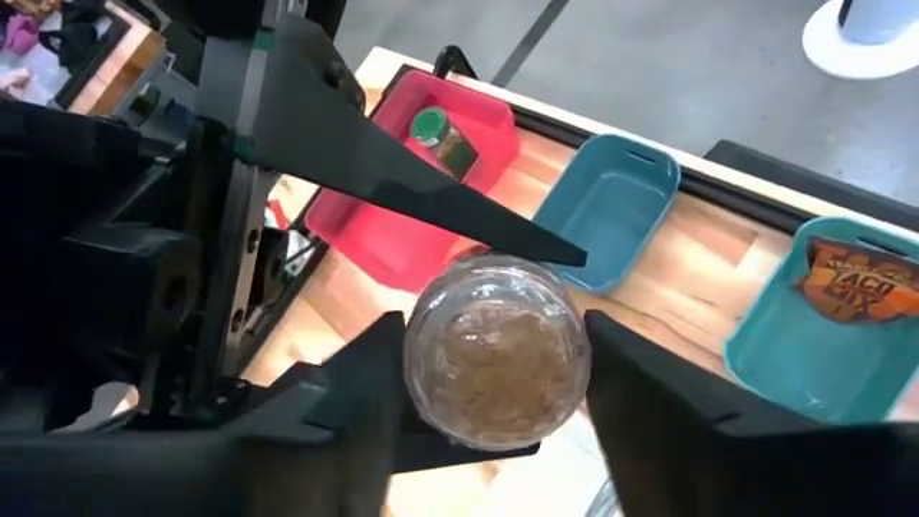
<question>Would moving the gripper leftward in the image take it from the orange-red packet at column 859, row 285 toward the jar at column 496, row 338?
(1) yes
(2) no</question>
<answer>1</answer>
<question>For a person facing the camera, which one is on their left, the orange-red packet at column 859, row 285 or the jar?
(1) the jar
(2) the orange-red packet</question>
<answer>2</answer>
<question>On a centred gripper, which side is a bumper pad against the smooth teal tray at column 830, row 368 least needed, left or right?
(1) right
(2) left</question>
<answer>2</answer>
